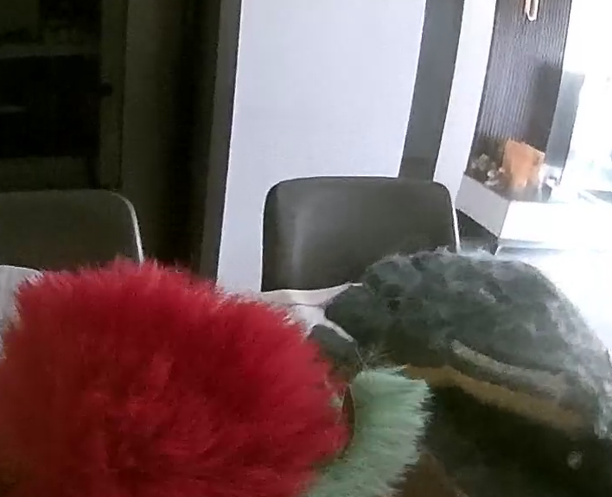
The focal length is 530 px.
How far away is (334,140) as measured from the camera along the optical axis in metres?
1.60

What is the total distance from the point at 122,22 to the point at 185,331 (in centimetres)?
155.4

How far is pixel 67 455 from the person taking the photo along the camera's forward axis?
2.64 inches

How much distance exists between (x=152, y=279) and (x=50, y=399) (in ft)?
0.09

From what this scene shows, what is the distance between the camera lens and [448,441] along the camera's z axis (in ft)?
0.44

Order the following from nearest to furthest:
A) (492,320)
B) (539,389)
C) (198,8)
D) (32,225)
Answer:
(539,389), (492,320), (32,225), (198,8)

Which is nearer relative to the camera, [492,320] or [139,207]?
[492,320]

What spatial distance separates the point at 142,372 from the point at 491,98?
3.09 m

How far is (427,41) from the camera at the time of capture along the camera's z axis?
9.586 ft

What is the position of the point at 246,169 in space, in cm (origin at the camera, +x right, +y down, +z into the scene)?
(-16.4, -22.5, 151.2)

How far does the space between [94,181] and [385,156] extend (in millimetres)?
935

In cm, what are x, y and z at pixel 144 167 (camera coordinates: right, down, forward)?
(-49.9, -26.3, 161.3)

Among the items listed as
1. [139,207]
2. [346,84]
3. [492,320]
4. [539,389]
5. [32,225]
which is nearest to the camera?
[539,389]

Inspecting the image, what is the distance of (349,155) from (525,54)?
1847mm

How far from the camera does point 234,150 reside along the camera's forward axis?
146.9 centimetres

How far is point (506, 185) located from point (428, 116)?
0.65m

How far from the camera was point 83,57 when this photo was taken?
137.9 centimetres

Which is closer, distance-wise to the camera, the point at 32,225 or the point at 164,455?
the point at 164,455

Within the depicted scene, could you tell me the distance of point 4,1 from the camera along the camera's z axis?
46.21 inches

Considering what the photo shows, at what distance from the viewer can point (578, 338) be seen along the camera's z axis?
0.15m

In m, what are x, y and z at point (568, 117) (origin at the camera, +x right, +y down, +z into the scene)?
(1.747, -0.863, 3.093)

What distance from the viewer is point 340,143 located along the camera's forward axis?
1617 mm
